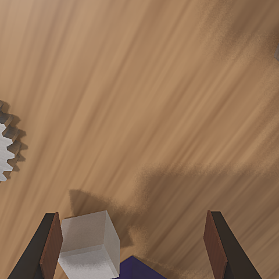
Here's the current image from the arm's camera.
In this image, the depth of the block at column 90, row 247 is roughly 12.8 cm.
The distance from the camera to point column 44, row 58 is 10.8 cm.
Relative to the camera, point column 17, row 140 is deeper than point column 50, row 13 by 2.5 cm.
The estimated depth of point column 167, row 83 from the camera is 11.4 cm.
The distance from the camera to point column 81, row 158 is 13.1 cm.
